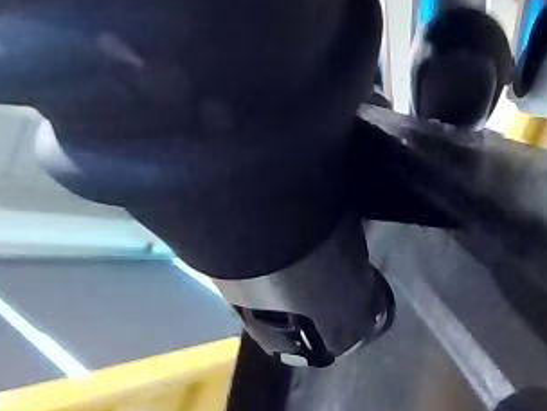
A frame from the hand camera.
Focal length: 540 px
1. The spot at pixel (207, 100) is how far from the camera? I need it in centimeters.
It's about 7.4cm away.
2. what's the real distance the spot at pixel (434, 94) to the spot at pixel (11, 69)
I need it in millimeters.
Somewhere around 98mm.
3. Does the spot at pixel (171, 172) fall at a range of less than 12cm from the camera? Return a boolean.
true
